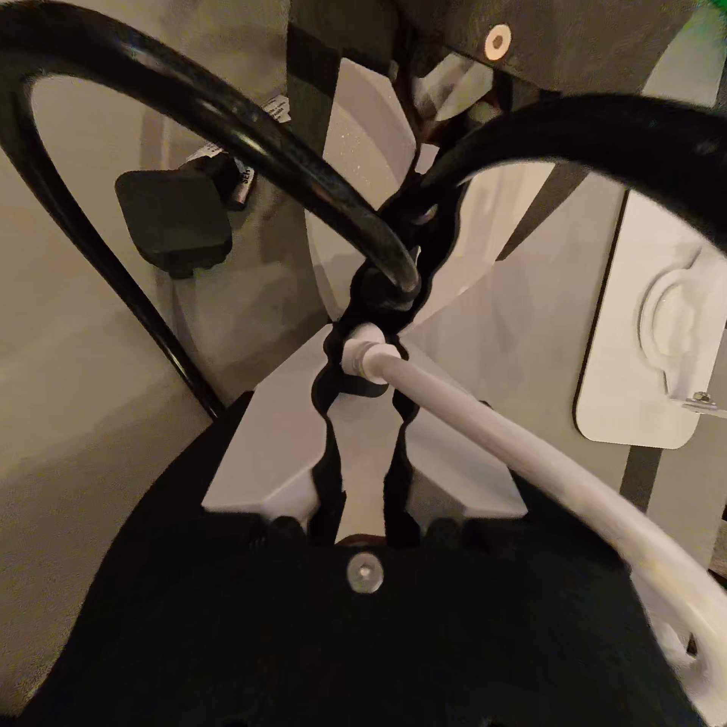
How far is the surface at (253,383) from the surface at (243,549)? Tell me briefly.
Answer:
Roughly 122 millimeters in a straight line.
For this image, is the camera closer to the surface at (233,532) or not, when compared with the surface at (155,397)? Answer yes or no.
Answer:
Yes.
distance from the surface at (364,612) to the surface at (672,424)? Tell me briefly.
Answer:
They're about 378 millimeters apart.
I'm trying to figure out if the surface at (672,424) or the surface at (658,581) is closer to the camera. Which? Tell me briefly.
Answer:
Going with the surface at (658,581).
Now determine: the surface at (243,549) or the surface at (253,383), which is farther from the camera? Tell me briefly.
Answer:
That would be the surface at (253,383).
